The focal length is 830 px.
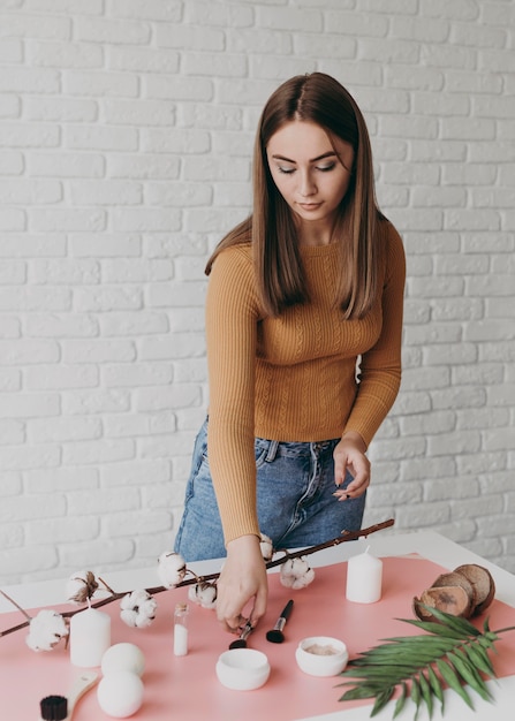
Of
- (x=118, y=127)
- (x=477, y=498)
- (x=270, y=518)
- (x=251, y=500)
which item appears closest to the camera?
(x=251, y=500)

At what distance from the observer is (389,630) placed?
50.2 inches

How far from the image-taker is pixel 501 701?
1088 mm

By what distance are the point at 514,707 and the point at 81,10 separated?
84.4 inches

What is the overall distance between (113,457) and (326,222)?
126 centimetres

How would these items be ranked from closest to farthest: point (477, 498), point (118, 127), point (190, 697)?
point (190, 697), point (118, 127), point (477, 498)

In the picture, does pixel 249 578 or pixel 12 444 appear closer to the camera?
pixel 249 578

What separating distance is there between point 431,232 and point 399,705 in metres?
2.10

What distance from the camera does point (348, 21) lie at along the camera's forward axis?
2.69 m

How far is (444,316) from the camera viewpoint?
2961mm

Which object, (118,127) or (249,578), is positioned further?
(118,127)

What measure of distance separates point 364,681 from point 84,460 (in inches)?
65.3

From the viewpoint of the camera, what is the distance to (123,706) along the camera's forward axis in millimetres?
1007

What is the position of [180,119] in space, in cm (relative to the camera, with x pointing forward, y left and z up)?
(255, 24, 74)

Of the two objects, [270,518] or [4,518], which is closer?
[270,518]

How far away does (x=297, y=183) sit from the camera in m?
1.48

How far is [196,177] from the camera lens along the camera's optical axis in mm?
2588

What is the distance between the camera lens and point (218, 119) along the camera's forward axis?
2.59m

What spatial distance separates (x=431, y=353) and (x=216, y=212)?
36.9 inches

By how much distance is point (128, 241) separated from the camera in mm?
2543

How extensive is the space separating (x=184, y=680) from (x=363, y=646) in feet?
0.90

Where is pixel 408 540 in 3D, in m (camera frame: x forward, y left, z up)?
(1.67, -0.31, -0.36)

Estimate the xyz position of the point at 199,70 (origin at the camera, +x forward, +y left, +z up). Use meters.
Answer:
(2.55, 0.18, 0.89)
